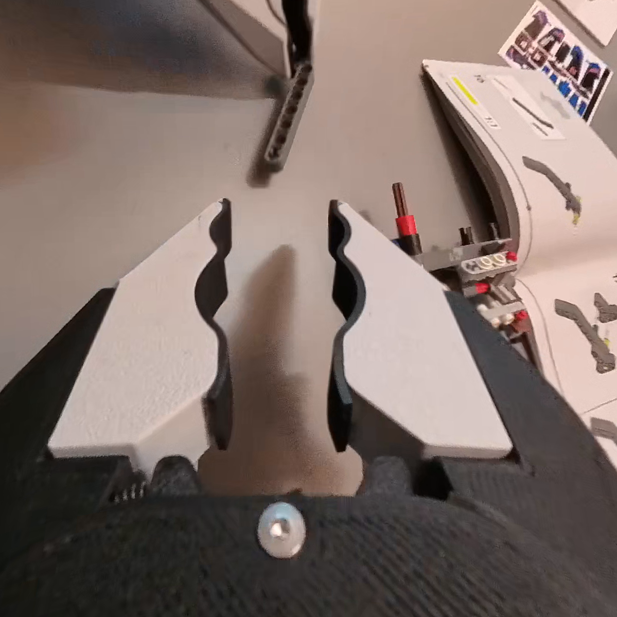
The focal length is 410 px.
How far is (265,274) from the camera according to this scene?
167 mm

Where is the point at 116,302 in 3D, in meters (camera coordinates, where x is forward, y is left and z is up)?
(0.087, 0.041, 0.003)

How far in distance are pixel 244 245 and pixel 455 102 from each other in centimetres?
14.3

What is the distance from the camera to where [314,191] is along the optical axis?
182mm

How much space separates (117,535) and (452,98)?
238 mm

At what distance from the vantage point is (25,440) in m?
0.064

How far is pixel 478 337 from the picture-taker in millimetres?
86

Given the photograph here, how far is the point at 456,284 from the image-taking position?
0.189 metres

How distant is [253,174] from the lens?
171mm

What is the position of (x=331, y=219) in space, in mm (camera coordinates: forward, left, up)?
(128, -7, 30)

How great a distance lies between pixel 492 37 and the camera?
25.5cm

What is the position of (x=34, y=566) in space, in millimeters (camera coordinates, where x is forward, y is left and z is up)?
(50, 31, -28)

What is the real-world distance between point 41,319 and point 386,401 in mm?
117

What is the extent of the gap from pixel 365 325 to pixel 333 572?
0.143ft

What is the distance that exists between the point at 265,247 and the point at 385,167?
7.9cm

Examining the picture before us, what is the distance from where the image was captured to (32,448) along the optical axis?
0.209 ft

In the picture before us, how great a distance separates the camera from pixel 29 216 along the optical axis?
0.440 ft
